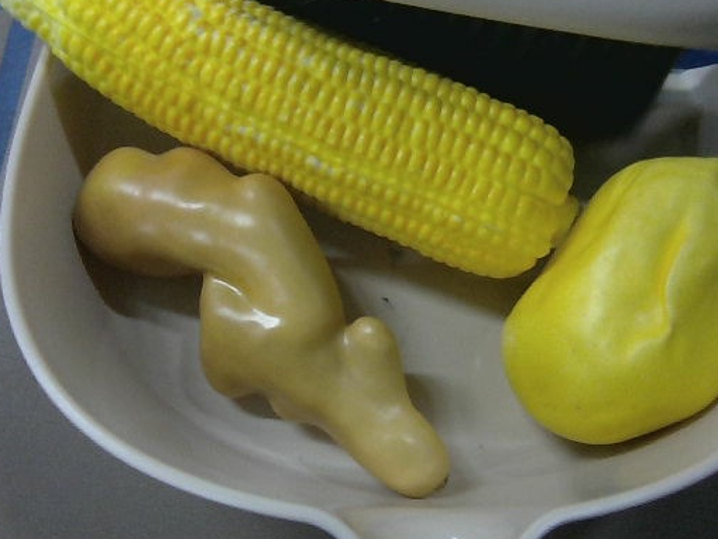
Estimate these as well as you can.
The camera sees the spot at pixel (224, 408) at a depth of 19.6 cm.
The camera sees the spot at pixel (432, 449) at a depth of 17.2 cm.
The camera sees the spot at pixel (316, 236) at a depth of 21.8 cm.
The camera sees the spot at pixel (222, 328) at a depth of 18.1 cm.
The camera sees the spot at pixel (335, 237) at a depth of 21.8 cm.
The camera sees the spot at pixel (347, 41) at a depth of 18.9 cm.
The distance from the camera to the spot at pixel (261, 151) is 18.8 cm.
